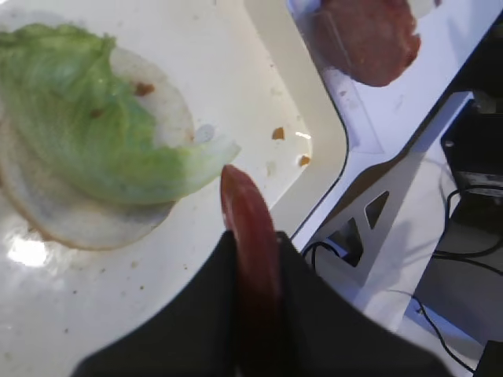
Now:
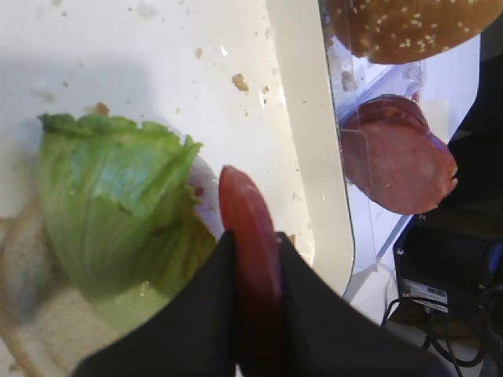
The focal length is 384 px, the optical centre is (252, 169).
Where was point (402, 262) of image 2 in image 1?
[453, 155]
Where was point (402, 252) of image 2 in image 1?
[451, 144]
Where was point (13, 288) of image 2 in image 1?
[3, 164]
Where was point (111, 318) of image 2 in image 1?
[82, 183]
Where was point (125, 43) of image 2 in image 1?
out of view
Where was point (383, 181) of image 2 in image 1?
[358, 58]
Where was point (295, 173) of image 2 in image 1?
[268, 68]
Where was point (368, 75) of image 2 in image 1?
out of view
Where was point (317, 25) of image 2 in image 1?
out of view
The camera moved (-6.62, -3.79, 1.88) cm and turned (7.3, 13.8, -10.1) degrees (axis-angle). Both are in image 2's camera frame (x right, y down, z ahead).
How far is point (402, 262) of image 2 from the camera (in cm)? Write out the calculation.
Match in image 1: (453, 155)
Lens distortion: small
Corrected for the turn = (453, 155) rotated by (-7.3, -13.8, 10.1) degrees = (343, 228)
Shift in x = 343 - 402 = -59 px
Pixels from centre = 343 - 252 = 91 px
Depth = (focal length * move right - pixels from centre * move ahead) / shift = (384 * (-6.62) - 91 * 1.88) / (-59) = (-2542.08 - 171.08) / (-59) = -2713.16 / (-59) = 46.0 cm
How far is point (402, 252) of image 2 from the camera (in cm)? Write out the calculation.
Match in image 1: (451, 144)
Lens distortion: small
Corrected for the turn = (451, 144) rotated by (-7.3, -13.8, 10.1) degrees = (343, 218)
Shift in x = 343 - 402 = -59 px
Pixels from centre = 343 - 252 = 91 px
Depth = (focal length * move right - pixels from centre * move ahead) / shift = (384 * (-6.62) - 91 * 1.88) / (-59) = (-2542.08 - 171.08) / (-59) = -2713.16 / (-59) = 46.0 cm
